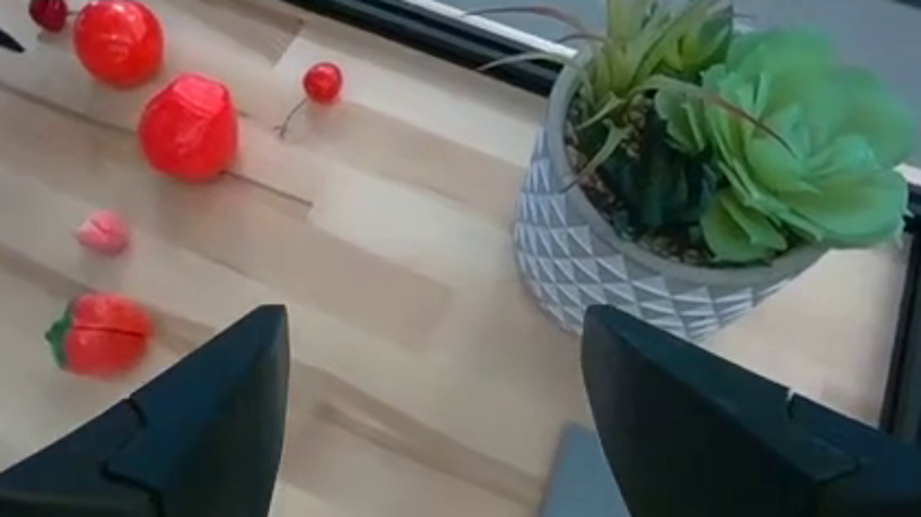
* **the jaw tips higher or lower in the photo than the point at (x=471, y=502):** higher
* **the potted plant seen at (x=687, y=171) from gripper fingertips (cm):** 18.6
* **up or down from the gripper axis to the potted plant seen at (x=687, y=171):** down
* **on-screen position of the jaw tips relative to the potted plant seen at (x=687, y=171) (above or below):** below
